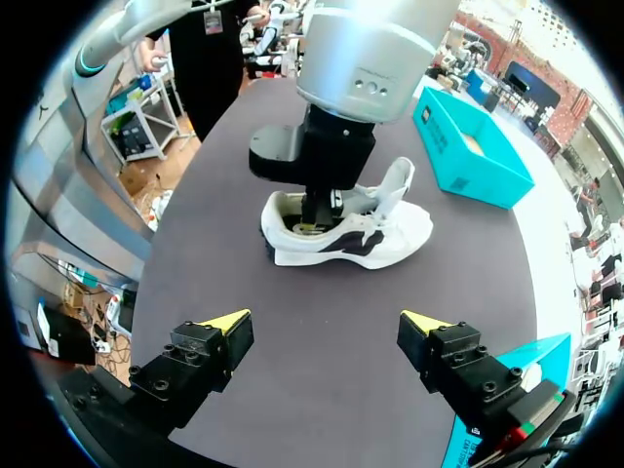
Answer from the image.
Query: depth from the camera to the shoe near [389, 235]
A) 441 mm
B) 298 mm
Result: B
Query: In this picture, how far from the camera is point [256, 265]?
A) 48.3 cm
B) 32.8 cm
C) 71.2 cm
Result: B
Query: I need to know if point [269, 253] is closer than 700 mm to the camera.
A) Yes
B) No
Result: A
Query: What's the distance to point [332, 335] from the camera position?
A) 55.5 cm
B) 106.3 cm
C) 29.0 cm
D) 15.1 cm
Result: C
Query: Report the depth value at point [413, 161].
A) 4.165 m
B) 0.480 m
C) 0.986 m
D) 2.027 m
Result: B
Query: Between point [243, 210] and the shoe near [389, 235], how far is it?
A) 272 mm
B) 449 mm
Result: A
